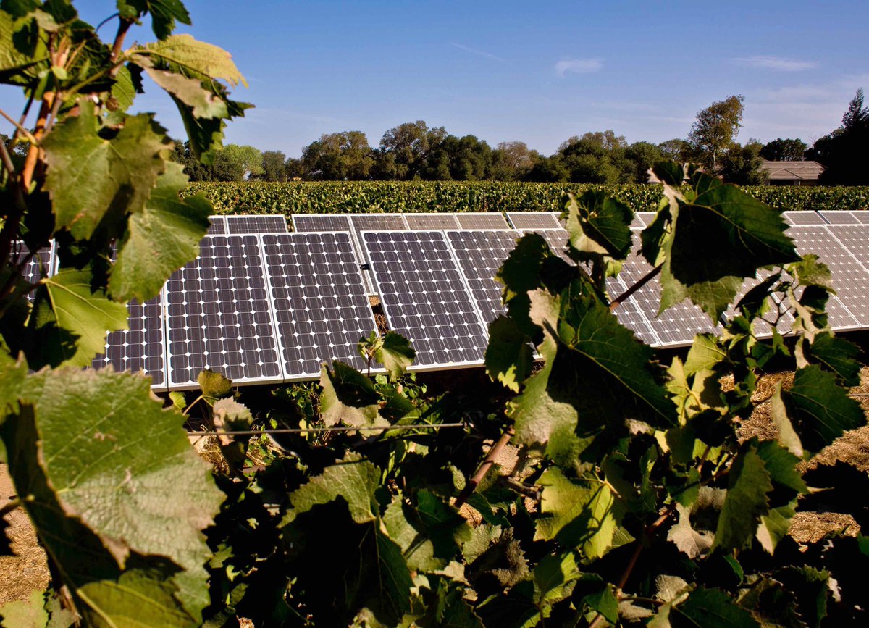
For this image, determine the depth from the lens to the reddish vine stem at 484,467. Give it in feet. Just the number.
4.2
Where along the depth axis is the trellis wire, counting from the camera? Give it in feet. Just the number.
3.8
